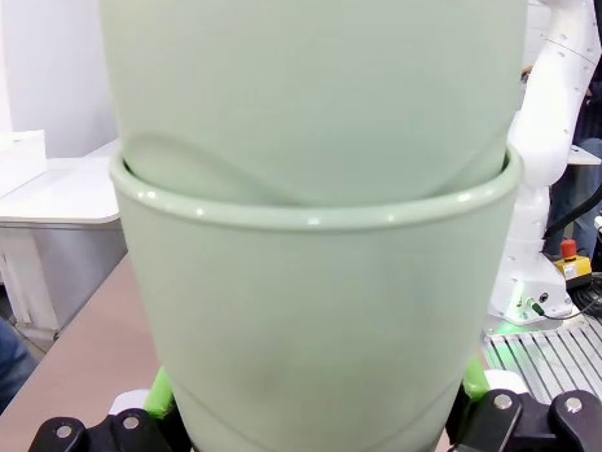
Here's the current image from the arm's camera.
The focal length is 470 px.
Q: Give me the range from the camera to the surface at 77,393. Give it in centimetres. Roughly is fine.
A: 52 centimetres.
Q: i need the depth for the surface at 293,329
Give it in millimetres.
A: 71 millimetres.
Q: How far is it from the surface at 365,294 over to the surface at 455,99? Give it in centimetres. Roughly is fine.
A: 3 centimetres.
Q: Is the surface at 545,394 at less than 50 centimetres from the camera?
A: No.
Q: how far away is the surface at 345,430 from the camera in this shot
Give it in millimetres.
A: 84 millimetres.
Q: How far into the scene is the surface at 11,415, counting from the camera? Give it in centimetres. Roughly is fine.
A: 47 centimetres.
